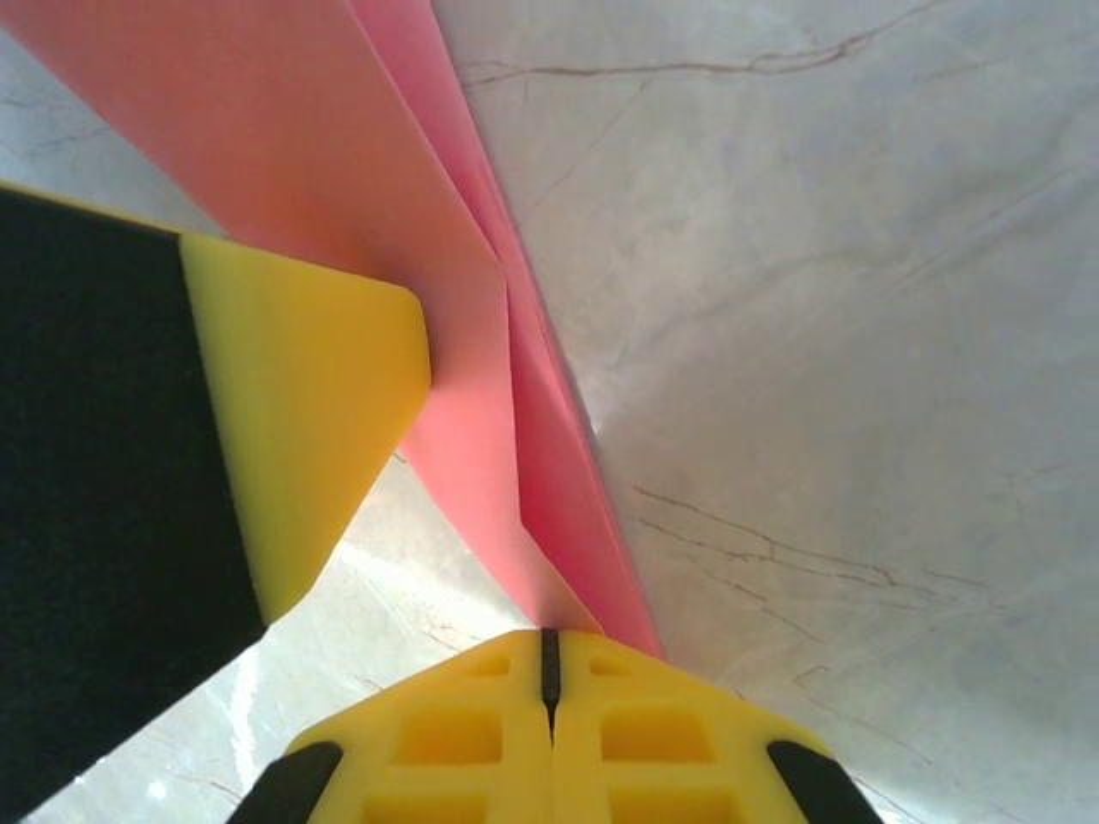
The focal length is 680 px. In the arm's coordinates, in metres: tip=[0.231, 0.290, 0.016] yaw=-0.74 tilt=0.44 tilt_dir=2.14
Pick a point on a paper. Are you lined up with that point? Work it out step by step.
Paper: pixel (277, 115)
Going straight down, the gripper lands at: (566, 646)
Gap right in the image ≈ -0.040 m
Gap up in the image ≈ 0.072 m
Image right, in the arm's axes = (cos(yaw), sin(yaw)) = (cos(-0.74), sin(-0.74)) = (0.738, -0.674)
Image up, in the arm's axes = (-sin(yaw), cos(yaw)) = (0.674, 0.738)
Move = gap right · image right + gap up · image up = -0.040 · (0.738, -0.674) + 0.072 · (0.674, 0.738) = (0.019, 0.080) m
Target = tip + move = (0.231, 0.290) + (0.019, 0.080) = (0.250, 0.370) m
Length of the move = √(0.019² + 0.080²) = 0.082 m
Lined up (within 0.02 m)? 0.082 ≥ 0.02, so no
